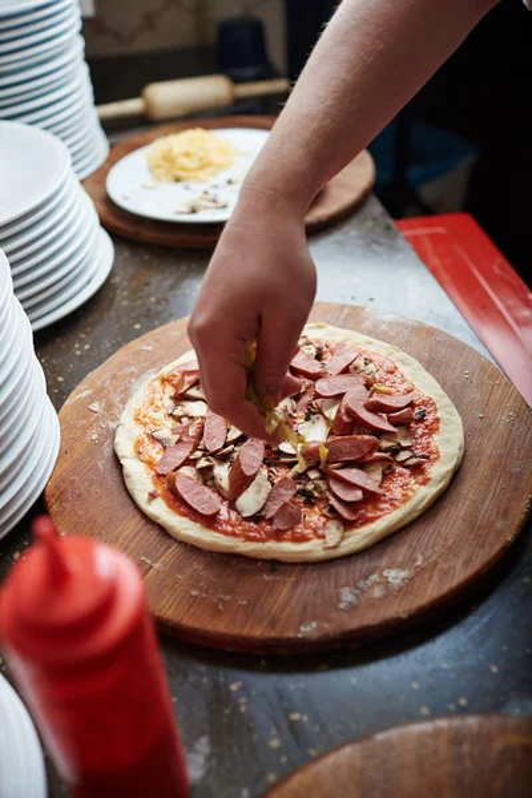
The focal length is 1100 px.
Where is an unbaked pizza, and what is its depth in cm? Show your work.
Pixel: (314, 462)
Opposite edges: (125, 475), (460, 430)
Apparent span = sqrt((460 - 125)**2 + (475 - 430)**2) = 338 px
Real span ~ 32.6 cm
Distance from the camera = focal length * real span / apparent span = 1100 * 32.6 / 338 = 106.1 cm
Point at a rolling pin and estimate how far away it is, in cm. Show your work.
Pixel: (189, 97)
Opposite edges: (97, 111), (289, 83)
Apparent span = sqrt((289 - 97)**2 + (111 - 83)**2) = 194 px
Real span ~ 28.7 cm
Distance from the camera = focal length * real span / apparent span = 1100 * 28.7 / 194 = 162.7 cm
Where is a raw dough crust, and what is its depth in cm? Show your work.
Pixel: (311, 547)
Opposite edges: (136, 502), (463, 438)
Apparent span = sqrt((463 - 136)**2 + (502 - 438)**2) = 333 px
Real span ~ 31.2 cm
Distance from the camera = focal length * real span / apparent span = 1100 * 31.2 / 333 = 103.1 cm
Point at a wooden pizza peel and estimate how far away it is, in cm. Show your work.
Pixel: (202, 233)
Opposite edges: (91, 196), (373, 182)
Apparent span = sqrt((373 - 91)**2 + (196 - 182)**2) = 282 px
Real span ~ 35.6 cm
Distance from the camera = focal length * real span / apparent span = 1100 * 35.6 / 282 = 138.9 cm
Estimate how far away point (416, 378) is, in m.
1.122
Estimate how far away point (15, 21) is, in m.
1.274
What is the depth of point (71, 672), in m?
0.744
